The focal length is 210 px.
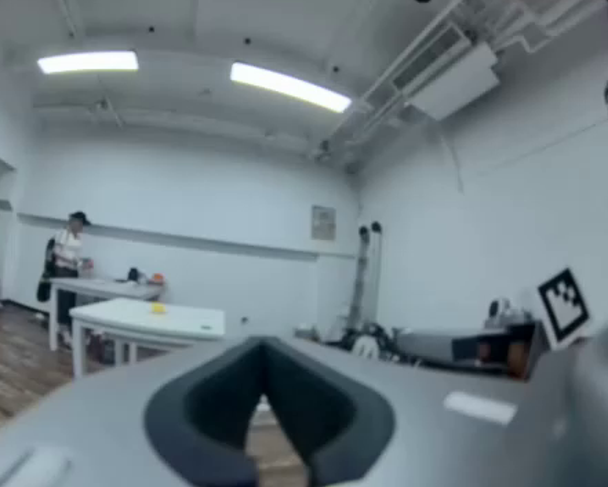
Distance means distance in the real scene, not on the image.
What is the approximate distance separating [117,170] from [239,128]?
6.129ft

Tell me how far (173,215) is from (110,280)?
1193mm

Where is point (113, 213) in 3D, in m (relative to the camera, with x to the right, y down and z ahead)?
(-2.518, -0.397, 2.054)

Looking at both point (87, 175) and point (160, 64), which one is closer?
point (160, 64)

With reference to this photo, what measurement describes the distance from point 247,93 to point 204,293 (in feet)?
8.943

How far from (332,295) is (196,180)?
2722 mm

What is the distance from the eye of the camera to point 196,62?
5.128 ft

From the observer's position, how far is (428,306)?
2.305 metres

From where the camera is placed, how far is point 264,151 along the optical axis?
2.946m

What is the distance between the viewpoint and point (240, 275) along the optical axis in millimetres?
2800

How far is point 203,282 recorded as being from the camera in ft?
8.461

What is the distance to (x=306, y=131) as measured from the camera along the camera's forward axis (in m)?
2.862

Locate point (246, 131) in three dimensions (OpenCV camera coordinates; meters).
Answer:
(-0.796, -1.639, 2.711)

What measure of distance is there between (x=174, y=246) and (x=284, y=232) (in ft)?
5.193

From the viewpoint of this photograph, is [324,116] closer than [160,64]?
No

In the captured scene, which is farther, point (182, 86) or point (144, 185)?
point (144, 185)

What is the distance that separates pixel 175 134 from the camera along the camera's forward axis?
2.484 m

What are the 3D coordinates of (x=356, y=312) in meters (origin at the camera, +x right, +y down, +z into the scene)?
(0.848, 1.089, 3.281)

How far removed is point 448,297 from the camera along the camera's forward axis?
2.085m

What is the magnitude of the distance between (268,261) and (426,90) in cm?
280.3

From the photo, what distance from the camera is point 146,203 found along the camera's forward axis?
7.425 ft
